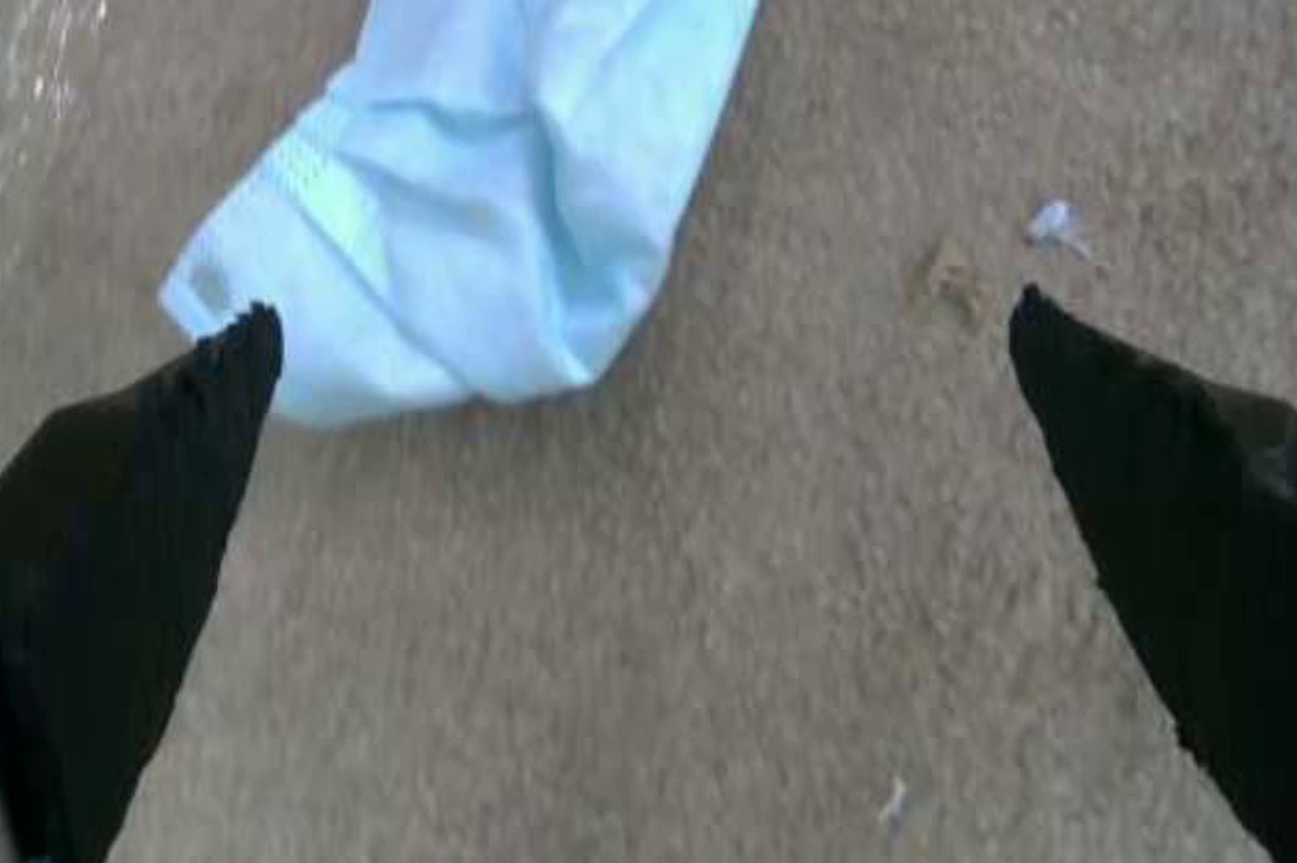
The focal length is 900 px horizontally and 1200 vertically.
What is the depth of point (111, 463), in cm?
8.5
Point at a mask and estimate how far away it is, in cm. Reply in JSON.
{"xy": [502, 211], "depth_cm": 16.8}
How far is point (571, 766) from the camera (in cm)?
17.9
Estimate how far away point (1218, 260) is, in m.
0.176
